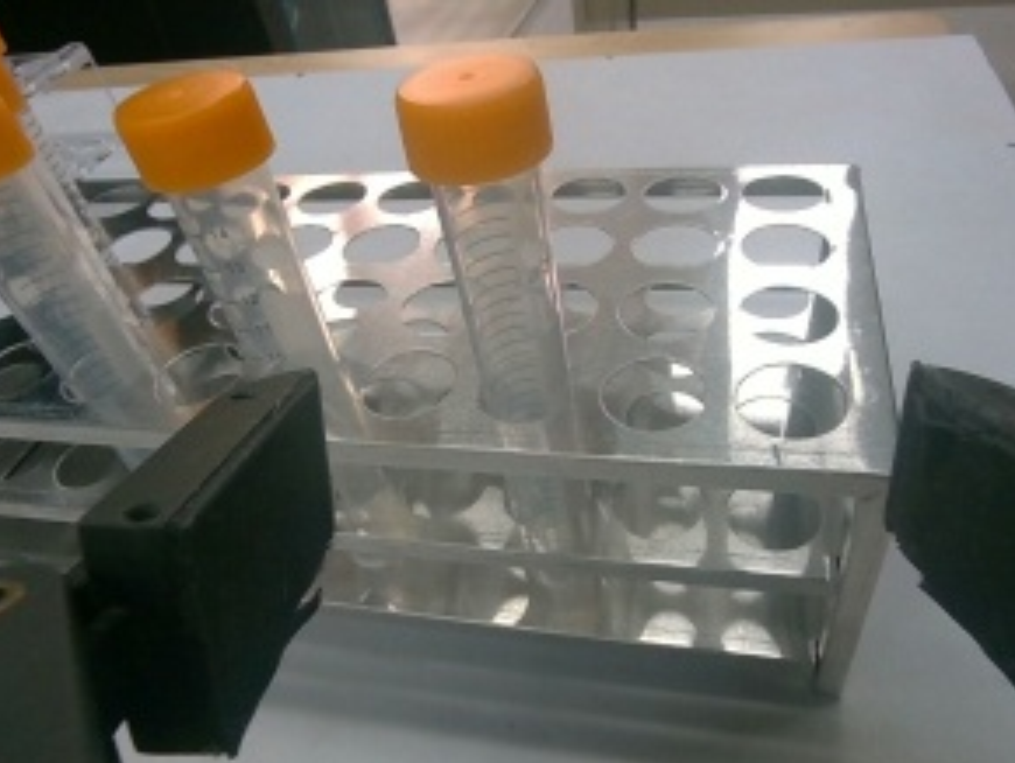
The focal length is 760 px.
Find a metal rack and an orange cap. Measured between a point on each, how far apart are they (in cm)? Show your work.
Metal rack: pixel (712, 257), depth ≈ 16.5 cm
Orange cap: pixel (470, 99), depth ≈ 10.1 cm
Gap across the image ≈ 4.6 cm
Depth gap = 16.5 - 10.1 = 6.4 cm
Straight-line distance = sqrt(gap across the image^2 + depth gap^2) = sqrt(4.6^2 + 6.4^2) = 7.9 cm
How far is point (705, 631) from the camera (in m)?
0.168
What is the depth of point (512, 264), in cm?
12.0
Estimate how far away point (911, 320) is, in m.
0.252
